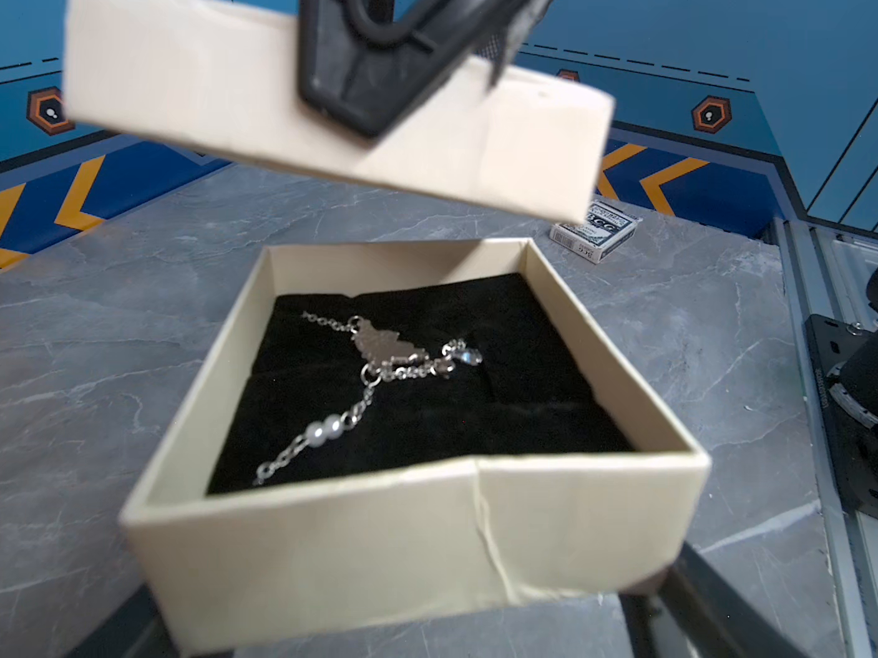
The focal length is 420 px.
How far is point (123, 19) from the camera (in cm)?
6.6
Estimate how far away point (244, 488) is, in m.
0.073
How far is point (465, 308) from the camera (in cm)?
12.6
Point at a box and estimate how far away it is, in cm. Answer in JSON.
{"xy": [462, 534], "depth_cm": 6.0}
